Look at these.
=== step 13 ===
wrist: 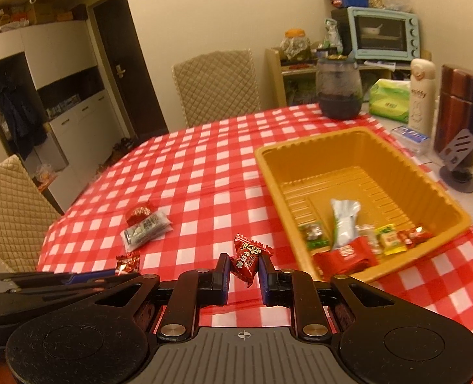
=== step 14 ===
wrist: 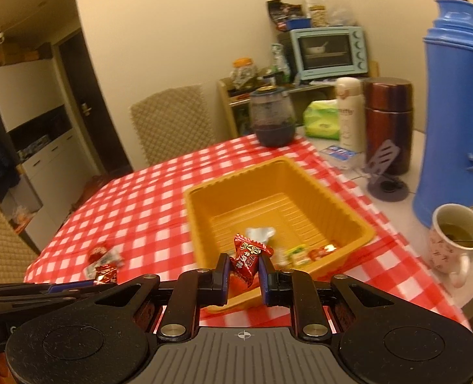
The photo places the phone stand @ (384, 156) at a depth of 14.7 inches.
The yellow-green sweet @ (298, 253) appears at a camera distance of 12.7 inches.
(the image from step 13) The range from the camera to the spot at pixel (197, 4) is 42.9 inches.
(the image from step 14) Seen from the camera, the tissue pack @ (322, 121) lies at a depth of 25.2 inches.
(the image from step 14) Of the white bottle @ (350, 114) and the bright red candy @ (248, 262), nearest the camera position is the bright red candy.
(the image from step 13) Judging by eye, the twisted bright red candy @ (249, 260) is 5.3 inches from the camera.
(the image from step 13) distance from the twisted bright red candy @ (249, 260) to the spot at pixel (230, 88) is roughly 47.7 inches
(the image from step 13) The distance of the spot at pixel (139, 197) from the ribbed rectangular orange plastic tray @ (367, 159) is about 17.5 inches.
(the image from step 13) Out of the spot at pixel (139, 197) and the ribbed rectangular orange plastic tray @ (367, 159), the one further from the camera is the spot at pixel (139, 197).
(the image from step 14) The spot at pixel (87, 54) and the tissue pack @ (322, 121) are 124.9 inches apart.
